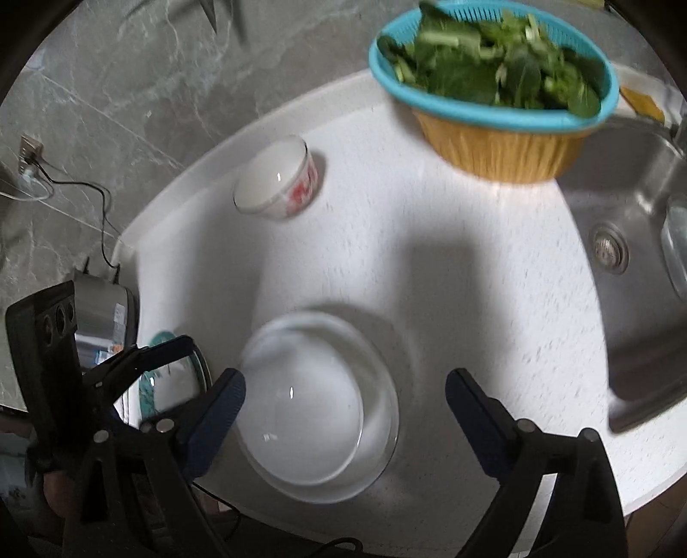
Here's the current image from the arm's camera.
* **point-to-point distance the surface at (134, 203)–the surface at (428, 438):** 0.774 m
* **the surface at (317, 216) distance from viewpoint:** 0.315 m
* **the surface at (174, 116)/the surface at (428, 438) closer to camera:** the surface at (428, 438)
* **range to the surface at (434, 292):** 0.233 m
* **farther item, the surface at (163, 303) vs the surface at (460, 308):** the surface at (163, 303)
